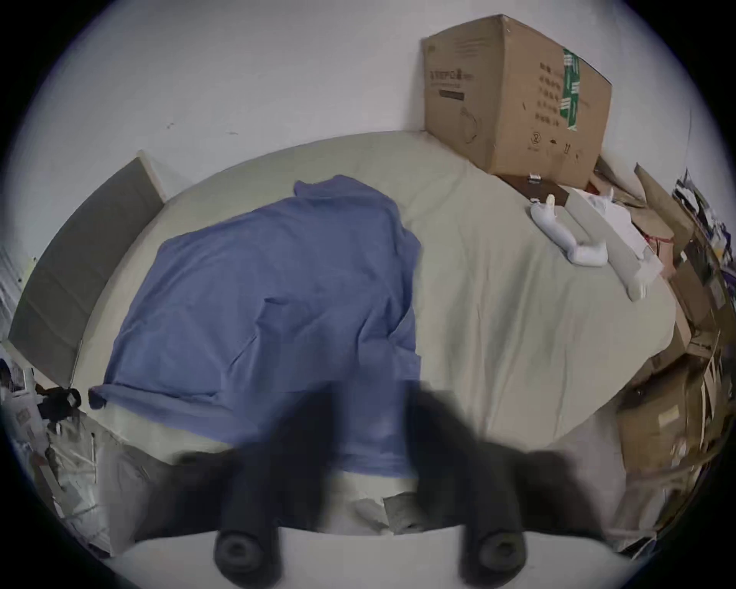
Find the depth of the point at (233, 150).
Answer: The depth at the point at (233, 150) is 79.3cm.
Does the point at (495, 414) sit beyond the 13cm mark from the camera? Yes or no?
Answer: yes
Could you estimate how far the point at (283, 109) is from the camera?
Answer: From the lens, the point at (283, 109) is about 70.5cm away.
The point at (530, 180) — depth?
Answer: The distance between the lens and the point at (530, 180) is 48.4cm.
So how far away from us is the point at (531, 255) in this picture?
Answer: From the viewpoint of this photo, the point at (531, 255) is 29.8cm away.
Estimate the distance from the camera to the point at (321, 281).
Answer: The z-distance from the camera to the point at (321, 281) is 28.2cm.
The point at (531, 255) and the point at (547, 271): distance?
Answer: The distance separating the point at (531, 255) and the point at (547, 271) is roughly 3.9cm.
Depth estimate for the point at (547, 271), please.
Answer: The point at (547, 271) sits 27.6cm from the camera.
